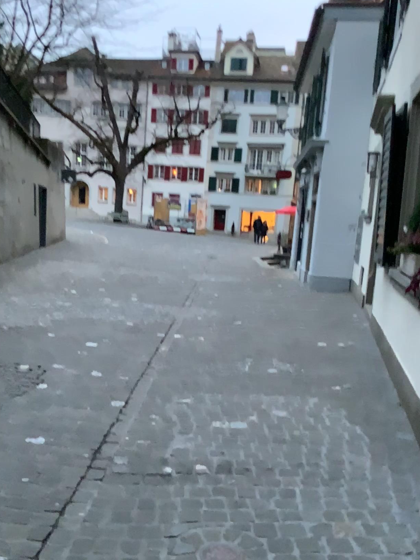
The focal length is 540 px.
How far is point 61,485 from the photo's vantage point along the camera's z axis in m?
2.51

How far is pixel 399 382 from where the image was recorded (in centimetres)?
406

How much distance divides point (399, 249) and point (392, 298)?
1.55 ft

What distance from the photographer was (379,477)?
8.71 feet

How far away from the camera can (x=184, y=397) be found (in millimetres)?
3776

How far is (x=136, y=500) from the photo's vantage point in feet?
7.90

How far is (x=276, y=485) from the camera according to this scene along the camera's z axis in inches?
101

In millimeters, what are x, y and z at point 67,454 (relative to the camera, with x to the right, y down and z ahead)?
(-754, 920, 2823)

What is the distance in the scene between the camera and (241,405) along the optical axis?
144 inches

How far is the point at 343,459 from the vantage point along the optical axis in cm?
285

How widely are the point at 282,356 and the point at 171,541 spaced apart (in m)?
2.78

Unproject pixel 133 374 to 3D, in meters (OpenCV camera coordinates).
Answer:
(-0.60, 0.74, 4.22)

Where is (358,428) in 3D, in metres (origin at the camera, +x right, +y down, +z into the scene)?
(0.90, 0.90, 3.28)

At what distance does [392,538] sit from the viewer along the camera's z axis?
2.14m
